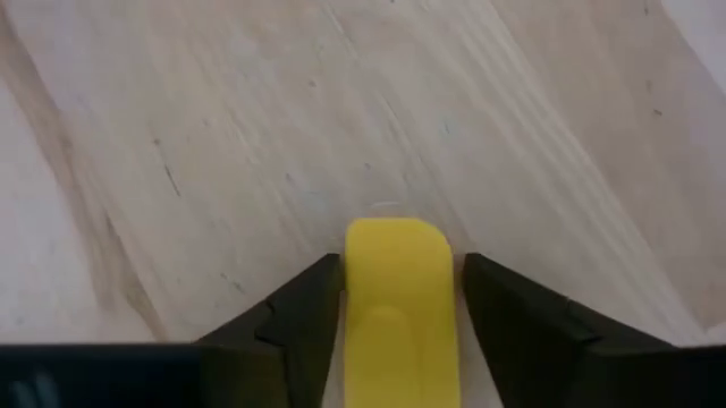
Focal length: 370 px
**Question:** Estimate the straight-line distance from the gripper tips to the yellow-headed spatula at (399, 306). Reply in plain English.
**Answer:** 0.6 inches from the fingertips.

